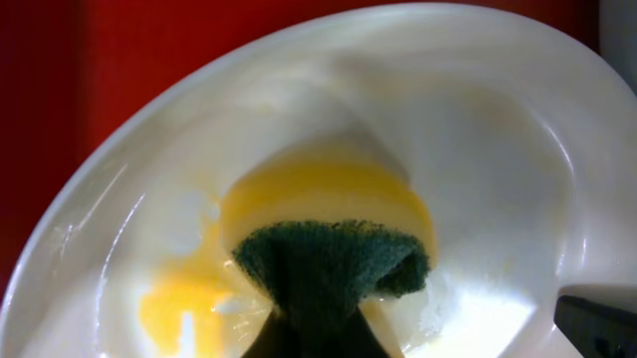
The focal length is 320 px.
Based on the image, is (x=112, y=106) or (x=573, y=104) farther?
(x=573, y=104)

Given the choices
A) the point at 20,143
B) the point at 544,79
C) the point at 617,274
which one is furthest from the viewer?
the point at 617,274

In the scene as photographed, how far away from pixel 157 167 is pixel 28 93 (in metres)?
0.029

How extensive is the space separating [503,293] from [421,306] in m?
0.035

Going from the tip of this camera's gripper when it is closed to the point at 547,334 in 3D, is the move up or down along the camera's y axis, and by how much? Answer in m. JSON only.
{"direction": "down", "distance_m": 0.032}

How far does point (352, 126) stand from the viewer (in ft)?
0.291

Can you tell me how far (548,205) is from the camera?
0.375ft

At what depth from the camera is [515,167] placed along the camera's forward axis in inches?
4.16

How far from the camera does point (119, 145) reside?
0.076m

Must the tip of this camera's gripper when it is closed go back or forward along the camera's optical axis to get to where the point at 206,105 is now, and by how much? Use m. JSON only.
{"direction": "back", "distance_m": 0.017}

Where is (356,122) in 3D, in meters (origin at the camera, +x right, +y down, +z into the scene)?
(0.010, -0.016, 0.088)

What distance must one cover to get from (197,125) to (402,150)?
0.186 feet

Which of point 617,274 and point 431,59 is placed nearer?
point 431,59

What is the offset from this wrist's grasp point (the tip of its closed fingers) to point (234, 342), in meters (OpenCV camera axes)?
(-0.026, 0.018, 0.007)

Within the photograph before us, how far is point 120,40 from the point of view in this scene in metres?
0.069

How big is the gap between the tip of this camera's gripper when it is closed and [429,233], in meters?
0.043

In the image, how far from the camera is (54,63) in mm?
67

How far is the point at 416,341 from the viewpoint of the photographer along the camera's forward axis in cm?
12.6

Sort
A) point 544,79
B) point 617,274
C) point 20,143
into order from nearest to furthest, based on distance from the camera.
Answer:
point 20,143 → point 544,79 → point 617,274

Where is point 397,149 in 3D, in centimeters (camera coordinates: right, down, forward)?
(2.3, -0.9, 9.5)

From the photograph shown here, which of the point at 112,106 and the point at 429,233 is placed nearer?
the point at 112,106

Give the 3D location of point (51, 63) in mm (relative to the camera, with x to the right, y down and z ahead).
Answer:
(-56, -25, 67)

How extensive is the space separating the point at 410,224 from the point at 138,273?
0.081 meters

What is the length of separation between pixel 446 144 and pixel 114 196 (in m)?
0.093

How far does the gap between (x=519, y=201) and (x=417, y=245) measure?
0.040 metres

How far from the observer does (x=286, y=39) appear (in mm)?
76

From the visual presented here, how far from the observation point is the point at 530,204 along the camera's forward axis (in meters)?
0.113
